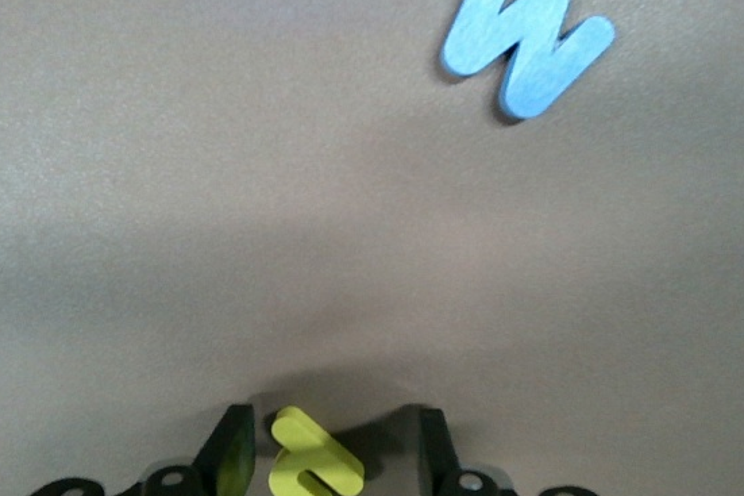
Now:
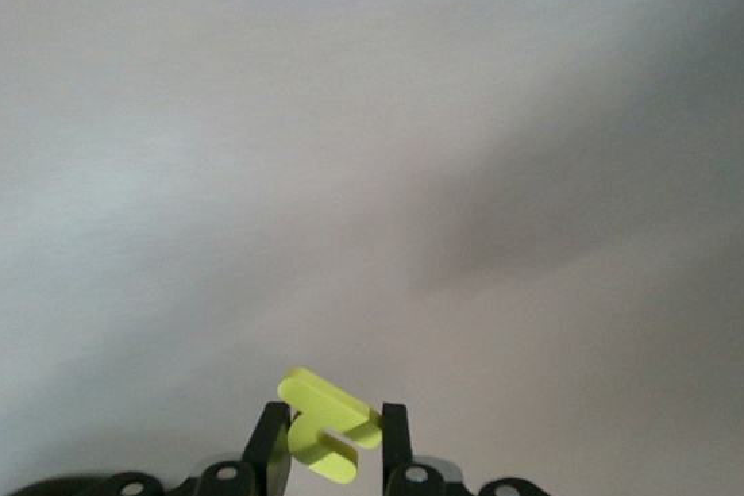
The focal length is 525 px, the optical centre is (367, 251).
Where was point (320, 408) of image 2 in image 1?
moved
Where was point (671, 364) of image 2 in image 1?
[74, 438]
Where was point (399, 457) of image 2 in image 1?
on the gripper
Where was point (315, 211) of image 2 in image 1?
out of view
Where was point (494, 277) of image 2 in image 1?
out of view
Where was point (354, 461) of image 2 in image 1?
moved
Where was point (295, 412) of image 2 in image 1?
on the gripper
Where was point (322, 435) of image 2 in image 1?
moved
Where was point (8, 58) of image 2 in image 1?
out of view
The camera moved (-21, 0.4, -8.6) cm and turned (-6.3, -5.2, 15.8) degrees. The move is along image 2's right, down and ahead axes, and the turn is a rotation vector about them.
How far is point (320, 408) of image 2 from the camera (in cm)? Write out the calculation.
Same point in image 1: it moved, so can't triangulate
Depth ≈ 15.5 cm
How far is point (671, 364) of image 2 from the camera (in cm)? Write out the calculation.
Same point in image 1: (74, 438)
Lens distortion: small
With the camera's turn undone = (74, 438) rotated by (6.3, 5.2, -15.8) degrees = (191, 430)
Disparity in x = 191 − 671 = -480 px
Pixels from centre = 191 − 367 = -176 px
Depth = (focal length × move right − pixels from centre × move ahead) / disparity = (525 × (-21) − (-176) × (-8.6)) / (-480) = (-11025 − 1513.6) / (-480) = -12538.6 / (-480) = 26.1 cm
